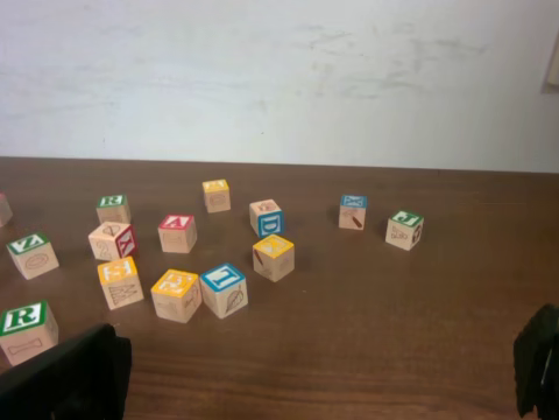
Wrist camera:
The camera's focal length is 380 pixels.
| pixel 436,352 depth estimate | 29.9 cm |
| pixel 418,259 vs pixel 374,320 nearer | pixel 374,320 |
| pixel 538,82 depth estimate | 54.2 cm |
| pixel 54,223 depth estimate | 48.7 cm |
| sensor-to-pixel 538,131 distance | 57.8 cm |
